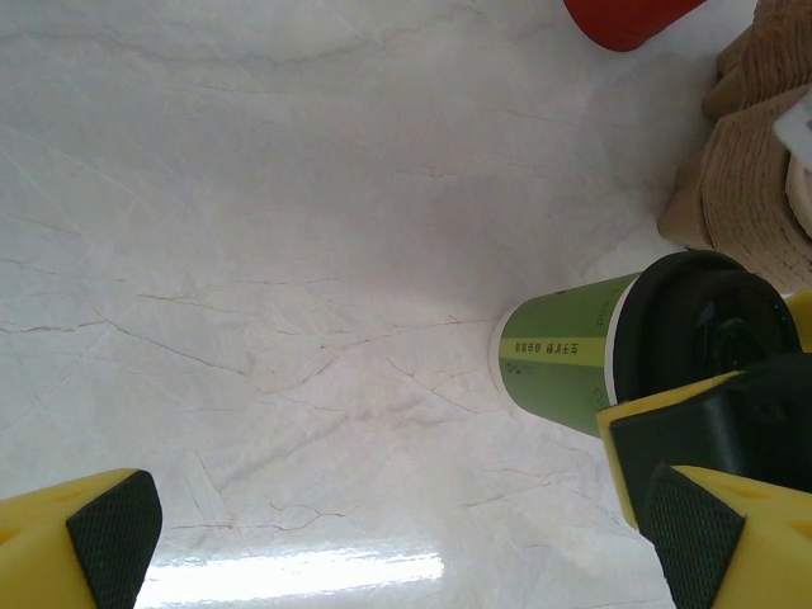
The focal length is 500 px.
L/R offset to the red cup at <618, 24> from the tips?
right: 137 mm
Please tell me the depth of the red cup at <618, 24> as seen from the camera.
307 mm
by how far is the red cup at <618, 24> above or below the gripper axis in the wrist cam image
up: 95 mm
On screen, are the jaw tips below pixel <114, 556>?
no
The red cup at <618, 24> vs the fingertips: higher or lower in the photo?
higher
